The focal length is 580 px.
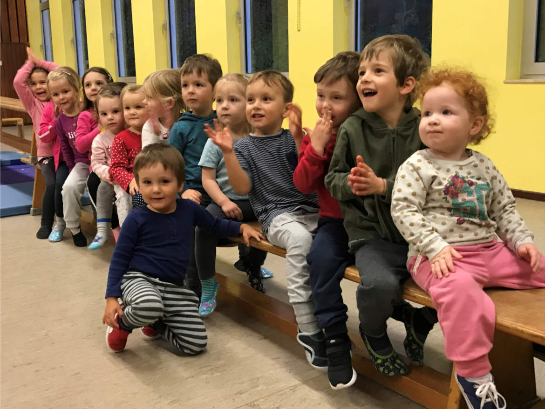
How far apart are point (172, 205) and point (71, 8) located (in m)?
12.3

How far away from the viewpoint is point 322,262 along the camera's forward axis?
203 cm

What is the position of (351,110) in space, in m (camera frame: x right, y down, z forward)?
(0.30, -0.35, 2.20)

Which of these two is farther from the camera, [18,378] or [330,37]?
[330,37]

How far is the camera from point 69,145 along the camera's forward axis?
4340mm

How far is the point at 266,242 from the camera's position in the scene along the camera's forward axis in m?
2.42

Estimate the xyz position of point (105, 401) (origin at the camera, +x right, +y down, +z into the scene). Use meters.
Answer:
(-0.59, 0.69, 2.04)

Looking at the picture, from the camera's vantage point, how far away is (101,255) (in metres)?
3.95

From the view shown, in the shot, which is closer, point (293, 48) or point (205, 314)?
point (205, 314)

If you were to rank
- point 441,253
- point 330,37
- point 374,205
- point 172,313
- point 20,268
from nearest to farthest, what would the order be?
1. point 441,253
2. point 374,205
3. point 172,313
4. point 20,268
5. point 330,37

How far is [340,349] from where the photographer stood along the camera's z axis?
198 centimetres

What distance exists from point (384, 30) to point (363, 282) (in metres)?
4.77

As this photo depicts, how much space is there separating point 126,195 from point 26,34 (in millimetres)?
12934

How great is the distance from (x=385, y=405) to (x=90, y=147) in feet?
9.51

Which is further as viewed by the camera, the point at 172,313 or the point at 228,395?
the point at 172,313

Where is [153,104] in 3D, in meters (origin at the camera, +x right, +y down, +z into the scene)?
(-0.67, -0.56, 3.26)

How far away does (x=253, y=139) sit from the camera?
8.52 ft

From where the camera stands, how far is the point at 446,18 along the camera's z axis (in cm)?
506

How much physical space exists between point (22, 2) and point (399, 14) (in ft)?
38.9

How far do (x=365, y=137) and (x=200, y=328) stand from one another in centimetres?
104

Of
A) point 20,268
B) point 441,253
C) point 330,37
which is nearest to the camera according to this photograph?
point 441,253

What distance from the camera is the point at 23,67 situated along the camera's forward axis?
496 cm

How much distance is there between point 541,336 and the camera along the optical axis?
141 cm
